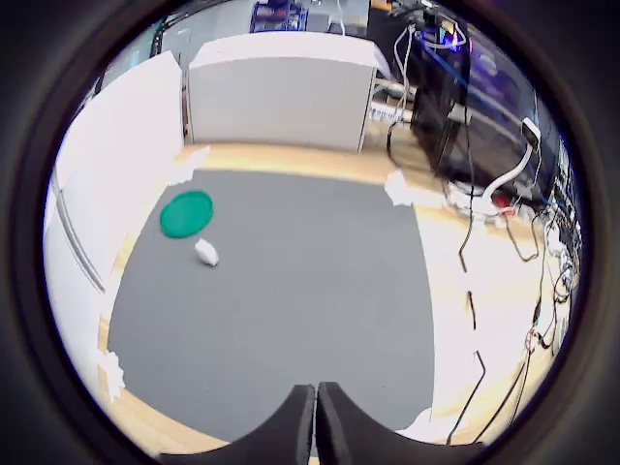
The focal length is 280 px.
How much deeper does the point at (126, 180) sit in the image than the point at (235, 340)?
4.6cm

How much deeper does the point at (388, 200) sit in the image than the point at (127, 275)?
12.0cm

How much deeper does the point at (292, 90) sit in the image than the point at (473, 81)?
12.2cm

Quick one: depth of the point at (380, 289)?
29.2cm

